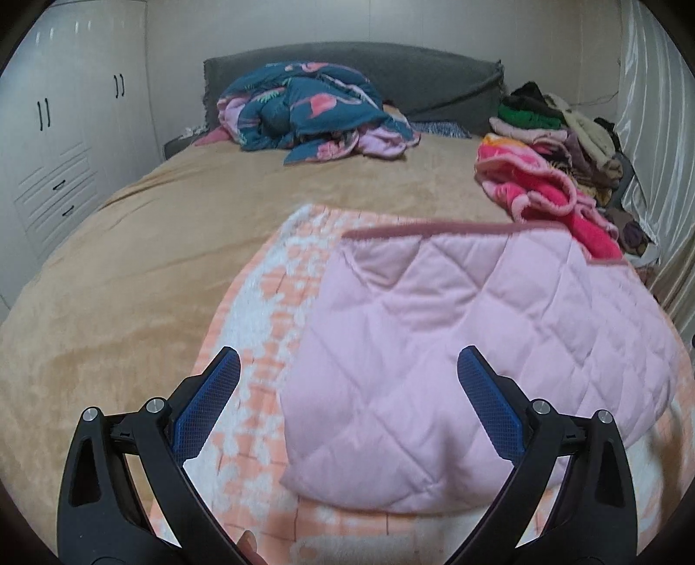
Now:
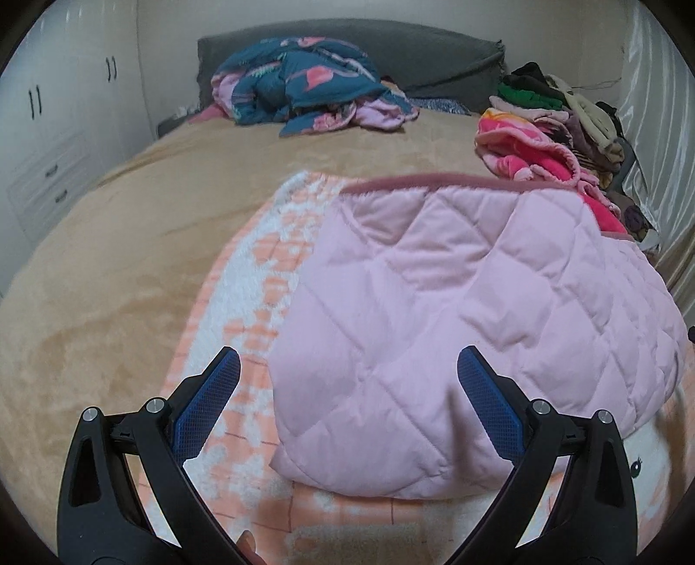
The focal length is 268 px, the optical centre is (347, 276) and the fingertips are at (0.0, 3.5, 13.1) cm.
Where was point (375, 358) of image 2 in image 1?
[371, 394]
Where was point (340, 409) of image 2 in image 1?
[340, 436]
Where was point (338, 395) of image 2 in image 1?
[339, 424]
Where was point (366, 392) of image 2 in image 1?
[363, 423]
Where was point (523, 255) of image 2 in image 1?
[508, 297]
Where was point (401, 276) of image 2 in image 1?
[396, 318]
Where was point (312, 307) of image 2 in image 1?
[316, 347]
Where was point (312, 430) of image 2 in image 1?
[317, 453]
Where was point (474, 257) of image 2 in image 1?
[463, 300]
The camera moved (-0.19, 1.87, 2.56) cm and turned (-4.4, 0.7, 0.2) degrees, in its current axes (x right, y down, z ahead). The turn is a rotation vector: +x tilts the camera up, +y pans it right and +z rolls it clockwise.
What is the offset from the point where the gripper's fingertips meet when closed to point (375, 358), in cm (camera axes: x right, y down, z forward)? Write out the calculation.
In image 1: (371, 394)
Lens distortion: too large to triangulate
Depth by eye ≈ 15.4 cm
Right of the camera ≈ 1.7 cm
Down from the camera ≈ 4.9 cm
From the fingertips = (right, down, depth) − fingertips = (1.7, 4.9, 15.4) − (0.0, 3.5, 13.1) = (1.7, 1.4, 2.3) cm
Between the fingers? no
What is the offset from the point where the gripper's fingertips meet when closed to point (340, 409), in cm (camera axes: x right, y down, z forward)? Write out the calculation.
In image 1: (340, 436)
Lens distortion: too large to triangulate
Depth by eye ≈ 14.1 cm
Right of the camera ≈ -0.4 cm
Down from the camera ≈ 7.6 cm
From the fingertips = (right, down, depth) − fingertips = (-0.4, 7.6, 14.1) − (0.0, 3.5, 13.1) = (-0.4, 4.1, 1.0) cm
Between the fingers? no
